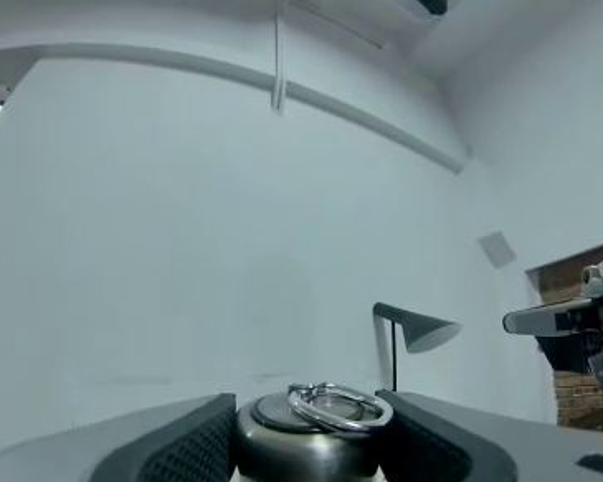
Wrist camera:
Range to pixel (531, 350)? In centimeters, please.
I'd say 99.5 cm.

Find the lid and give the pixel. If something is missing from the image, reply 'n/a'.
(306, 458)

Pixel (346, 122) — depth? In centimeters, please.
Close to 116.6 cm.

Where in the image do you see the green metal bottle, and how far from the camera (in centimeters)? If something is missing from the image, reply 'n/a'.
n/a

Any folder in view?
No

